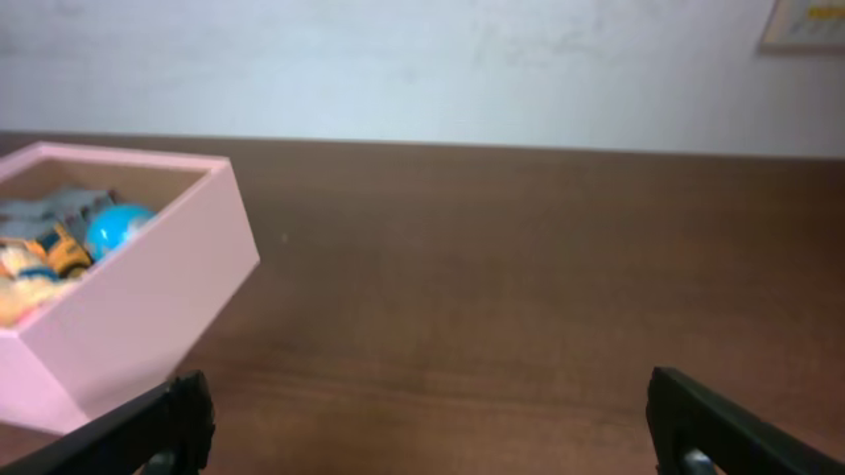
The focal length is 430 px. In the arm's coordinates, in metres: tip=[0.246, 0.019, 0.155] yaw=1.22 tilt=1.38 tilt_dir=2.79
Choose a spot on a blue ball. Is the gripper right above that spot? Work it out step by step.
Blue ball: pixel (115, 224)
Going straight down, the gripper lands: below the picture
Error right in the picture ≈ -0.243 m
Error up in the picture ≈ 0.221 m
Picture right, in the arm's axes = (cos(yaw), sin(yaw)) = (cos(1.22), sin(1.22)) = (0.344, 0.939)
Picture up, in the arm's axes = (-sin(yaw), cos(yaw)) = (-0.939, 0.344)
Move = error right * picture right + error up * picture up = -0.243 * (0.344, 0.939) + 0.221 * (-0.939, 0.344) = (-0.291, -0.152) m
Goal = tip + move = (0.246, 0.019) + (-0.291, -0.152) = (-0.045, -0.133) m
Length of the move = sqrt((-0.291)^2 + (-0.152)^2) = 0.328 m
Lined up (within 0.02 m)? 0.328 >= 0.02, so no
